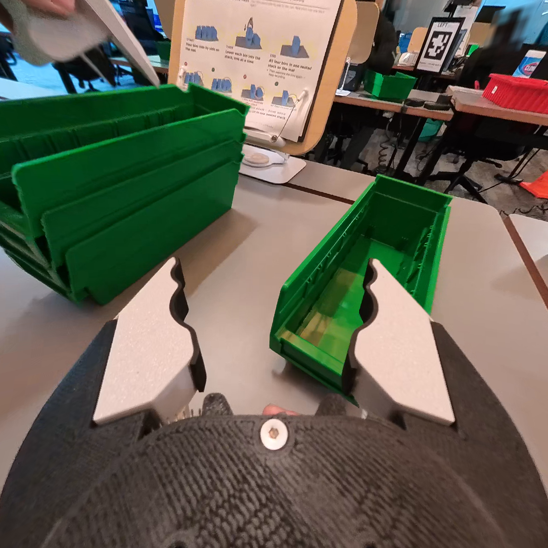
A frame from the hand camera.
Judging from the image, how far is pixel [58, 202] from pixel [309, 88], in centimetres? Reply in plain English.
Between pixel [58, 202] and pixel [309, 88], the distance is 41.0 cm.
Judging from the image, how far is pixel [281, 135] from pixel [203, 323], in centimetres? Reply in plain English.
Between pixel [281, 135] and pixel [203, 323], the distance is 35.7 cm.
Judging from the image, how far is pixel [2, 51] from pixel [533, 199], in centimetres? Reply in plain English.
Between pixel [2, 51] and pixel [533, 199], the distance is 571.3 cm.
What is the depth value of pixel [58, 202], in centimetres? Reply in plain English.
Relative to the camera, pixel [58, 202] sits at a depth of 17.0 cm.
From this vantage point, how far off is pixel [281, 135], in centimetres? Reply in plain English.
The camera is separated from pixel [281, 135] by 41.7 cm.
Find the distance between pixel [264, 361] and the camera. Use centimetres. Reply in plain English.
Pixel [264, 361] appears at a camera distance of 24.2 cm.
